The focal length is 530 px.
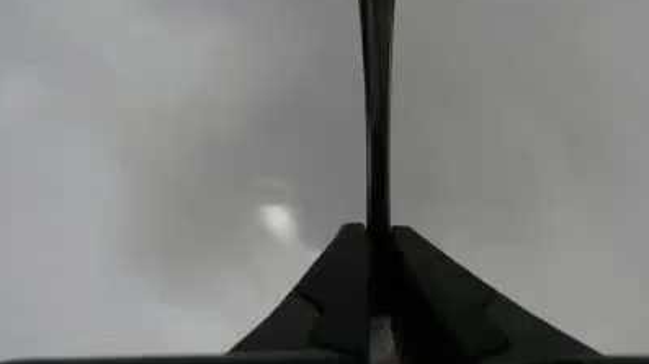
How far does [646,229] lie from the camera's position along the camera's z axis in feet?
0.578

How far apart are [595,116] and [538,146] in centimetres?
2.1

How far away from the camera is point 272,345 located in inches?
2.42

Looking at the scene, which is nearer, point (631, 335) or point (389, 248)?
point (389, 248)

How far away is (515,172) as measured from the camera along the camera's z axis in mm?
175

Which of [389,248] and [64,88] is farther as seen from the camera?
[64,88]

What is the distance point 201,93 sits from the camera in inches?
6.91

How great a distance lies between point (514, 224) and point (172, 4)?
13.5 centimetres

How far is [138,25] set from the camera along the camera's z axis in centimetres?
17.3

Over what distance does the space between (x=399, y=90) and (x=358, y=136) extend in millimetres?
20

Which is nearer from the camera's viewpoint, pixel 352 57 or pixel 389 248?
pixel 389 248

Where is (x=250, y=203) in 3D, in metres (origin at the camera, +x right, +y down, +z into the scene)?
(-0.025, 0.007, 0.180)

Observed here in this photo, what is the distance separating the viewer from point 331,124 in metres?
0.175

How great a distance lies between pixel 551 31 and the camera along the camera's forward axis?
166 mm

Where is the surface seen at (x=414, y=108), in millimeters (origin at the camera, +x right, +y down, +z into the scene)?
(29, -24, 173)

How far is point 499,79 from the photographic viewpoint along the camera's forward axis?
0.170 m

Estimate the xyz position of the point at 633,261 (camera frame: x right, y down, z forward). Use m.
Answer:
(0.104, 0.027, 0.178)

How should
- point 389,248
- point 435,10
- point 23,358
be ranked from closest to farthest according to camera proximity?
point 389,248 → point 435,10 → point 23,358

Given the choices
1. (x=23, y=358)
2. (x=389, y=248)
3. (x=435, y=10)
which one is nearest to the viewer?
(x=389, y=248)

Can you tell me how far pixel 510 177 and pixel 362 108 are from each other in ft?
0.179

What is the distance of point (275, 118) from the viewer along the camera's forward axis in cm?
17.5

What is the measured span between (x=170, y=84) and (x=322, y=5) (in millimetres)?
57

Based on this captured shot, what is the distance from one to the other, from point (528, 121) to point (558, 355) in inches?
5.01
